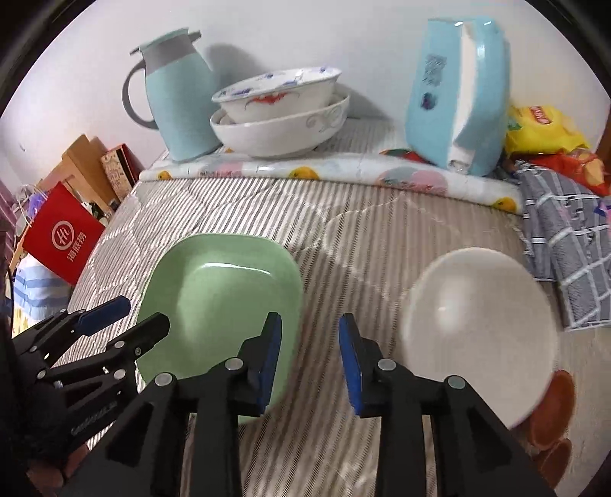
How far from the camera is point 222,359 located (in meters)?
0.171

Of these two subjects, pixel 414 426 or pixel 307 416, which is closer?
pixel 414 426

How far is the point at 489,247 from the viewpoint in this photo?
0.195 m

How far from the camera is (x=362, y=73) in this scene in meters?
0.292

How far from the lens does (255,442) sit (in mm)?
139

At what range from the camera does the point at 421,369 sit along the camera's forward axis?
0.113 metres

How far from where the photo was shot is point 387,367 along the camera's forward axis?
7.6cm

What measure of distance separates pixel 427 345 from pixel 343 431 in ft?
0.287

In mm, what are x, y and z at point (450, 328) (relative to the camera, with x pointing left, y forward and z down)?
(-111, 157, 54)

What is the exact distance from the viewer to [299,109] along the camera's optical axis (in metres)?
0.232

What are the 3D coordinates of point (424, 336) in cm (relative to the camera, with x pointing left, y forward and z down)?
(-7.2, 13.0, 4.8)

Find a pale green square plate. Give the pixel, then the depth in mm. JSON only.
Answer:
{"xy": [221, 298], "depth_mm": 195}

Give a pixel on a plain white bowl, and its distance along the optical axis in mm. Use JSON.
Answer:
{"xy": [477, 328], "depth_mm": 152}

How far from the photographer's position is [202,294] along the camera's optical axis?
198 millimetres

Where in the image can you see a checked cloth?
[564, 260]

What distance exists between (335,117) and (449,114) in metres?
0.135

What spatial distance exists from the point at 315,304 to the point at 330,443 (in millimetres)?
115

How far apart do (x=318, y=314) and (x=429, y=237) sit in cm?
13.2

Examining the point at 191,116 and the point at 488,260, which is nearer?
the point at 488,260

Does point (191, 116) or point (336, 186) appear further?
point (191, 116)
